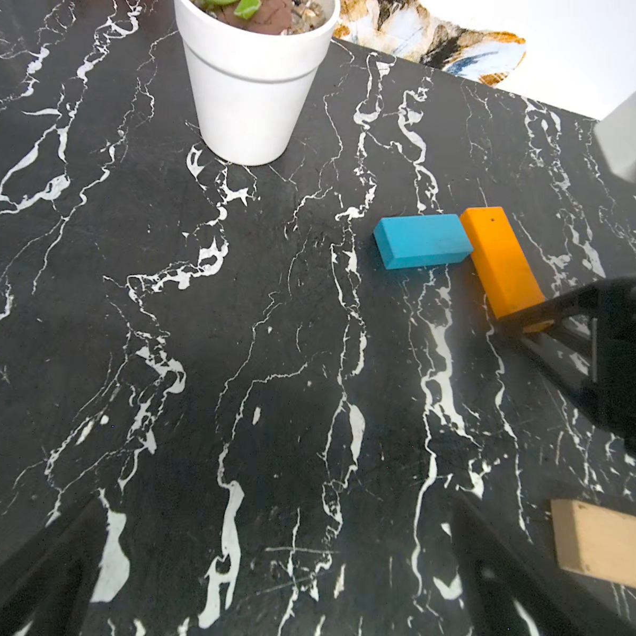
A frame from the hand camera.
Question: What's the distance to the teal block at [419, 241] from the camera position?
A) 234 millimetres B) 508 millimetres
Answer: A

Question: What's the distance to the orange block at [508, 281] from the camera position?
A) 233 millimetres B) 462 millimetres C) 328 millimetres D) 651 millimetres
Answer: A

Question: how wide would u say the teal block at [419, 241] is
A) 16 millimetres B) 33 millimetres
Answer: B

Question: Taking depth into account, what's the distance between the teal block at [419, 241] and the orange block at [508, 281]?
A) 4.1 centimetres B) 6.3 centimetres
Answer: B

